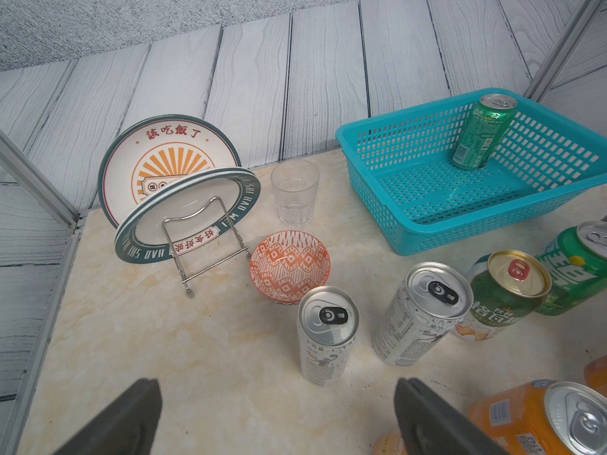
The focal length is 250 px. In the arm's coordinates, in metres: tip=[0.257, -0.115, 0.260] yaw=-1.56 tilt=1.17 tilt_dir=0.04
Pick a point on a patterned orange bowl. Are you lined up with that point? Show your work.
Patterned orange bowl: pixel (289, 259)
Spot straight below the gripper: (287, 440)
Error right in the picture ≈ 0.015 m
Error up in the picture ≈ 0.217 m
Picture right, in the arm's axes = (cos(yaw), sin(yaw)) = (cos(-1.56), sin(-1.56)) = (0.011, -1.000)
Picture up, in the arm's axes = (-sin(yaw), cos(yaw)) = (1.000, 0.011)
Move = error right × picture right + error up × picture up = 0.015 × (0.011, -1.000) + 0.217 × (1.000, 0.011) = (0.217, -0.013) m
Target = tip + move = (0.257, -0.115) + (0.217, -0.013) = (0.474, -0.128) m
Distance to move = √(0.217² + (-0.013)²) = 0.217 m
Lined up (within 0.02 m)? 0.217 ≥ 0.02, so no
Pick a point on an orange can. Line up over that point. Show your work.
Orange can: pixel (547, 418)
Spot straight below the gripper: (287, 440)
Error right in the picture ≈ 0.199 m
Error up in the picture ≈ 0.004 m
Picture right, in the arm's axes = (cos(yaw), sin(yaw)) = (cos(-1.56), sin(-1.56)) = (0.011, -1.000)
Picture up, in the arm's axes = (-sin(yaw), cos(yaw)) = (1.000, 0.011)
Move = error right × picture right + error up × picture up = 0.199 × (0.011, -1.000) + 0.004 × (1.000, 0.011) = (0.006, -0.199) m
Target = tip + move = (0.257, -0.115) + (0.006, -0.199) = (0.263, -0.314) m
Distance to move = √(0.006² + (-0.199)²) = 0.199 m
Lined up before moving (within 0.02 m)? 0.199 ≥ 0.02, so no
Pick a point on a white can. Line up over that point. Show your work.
White can: pixel (431, 304)
Spot straight below the gripper: (287, 440)
Error right in the picture ≈ 0.132 m
Error up in the picture ≈ 0.080 m
Picture right, in the arm's axes = (cos(yaw), sin(yaw)) = (cos(-1.56), sin(-1.56)) = (0.011, -1.000)
Picture up, in the arm's axes = (-sin(yaw), cos(yaw)) = (1.000, 0.011)
Move = error right × picture right + error up × picture up = 0.132 × (0.011, -1.000) + 0.080 × (1.000, 0.011) = (0.081, -0.131) m
Target = tip + move = (0.257, -0.115) + (0.081, -0.131) = (0.338, -0.246) m
Distance to move = √(0.081² + (-0.131)²) = 0.154 m
Lined up before moving (within 0.02 m)? 0.154 ≥ 0.02, so no
